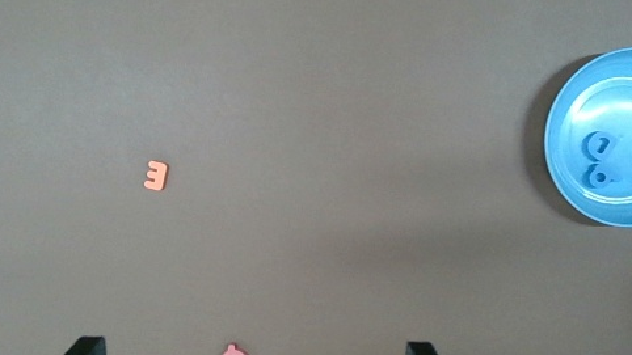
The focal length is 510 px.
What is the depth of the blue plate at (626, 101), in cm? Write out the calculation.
True size ≈ 19.7 cm
Edge pixels: (623, 49), (623, 227)
Size in pixels = 227 − 49 = 178 px
Depth = focal length × true size ÷ size in pixels = 510 × 19.7 ÷ 178 = 56.4 cm
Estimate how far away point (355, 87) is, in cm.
57.5
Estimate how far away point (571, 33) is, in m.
0.569
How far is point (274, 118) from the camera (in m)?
0.579
